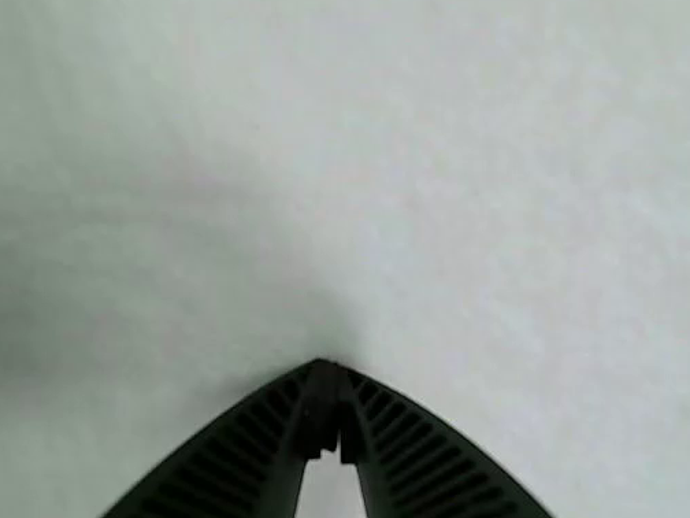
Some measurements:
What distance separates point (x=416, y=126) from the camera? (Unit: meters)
0.124
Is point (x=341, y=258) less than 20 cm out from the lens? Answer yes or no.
Yes.
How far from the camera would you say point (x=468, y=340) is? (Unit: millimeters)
143
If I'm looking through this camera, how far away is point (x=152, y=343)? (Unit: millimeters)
136
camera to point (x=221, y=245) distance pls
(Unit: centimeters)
12.9
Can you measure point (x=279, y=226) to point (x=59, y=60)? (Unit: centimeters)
4.9
